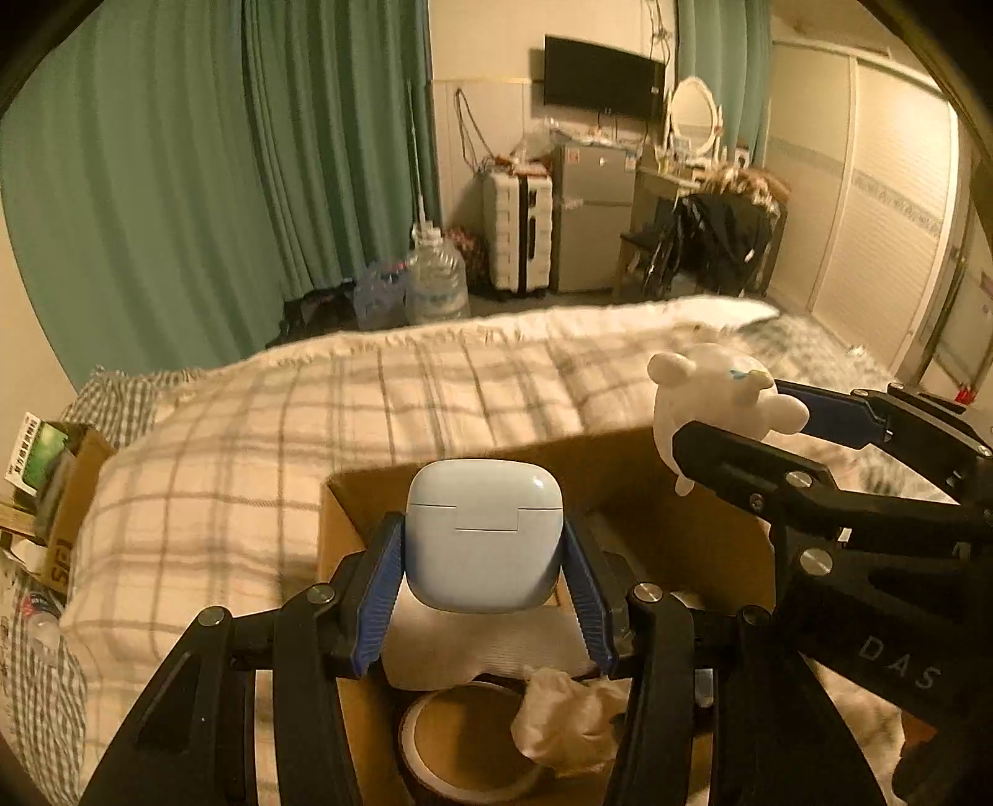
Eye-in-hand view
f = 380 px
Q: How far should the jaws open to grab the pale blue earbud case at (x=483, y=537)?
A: roughly 4.5 cm
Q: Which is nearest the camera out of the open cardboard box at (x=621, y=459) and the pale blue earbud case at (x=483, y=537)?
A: Closer: the pale blue earbud case
